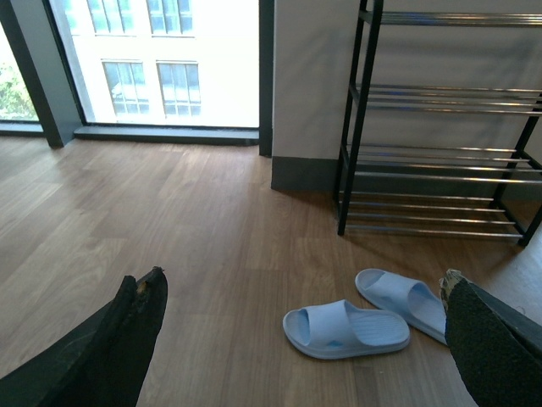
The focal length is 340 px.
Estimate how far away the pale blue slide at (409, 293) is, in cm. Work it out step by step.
Real size: about 8.1 cm
Opposite edges: (398, 314), (417, 280)
Size in the image = sqrt((417 - 398)^2 + (314 - 280)^2) = 39 px
Depth = focal length * real size / size in the image = 340 * 8.1 / 39 = 70.6 cm
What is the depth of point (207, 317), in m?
0.691
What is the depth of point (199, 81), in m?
1.613
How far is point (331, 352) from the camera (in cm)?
61.7
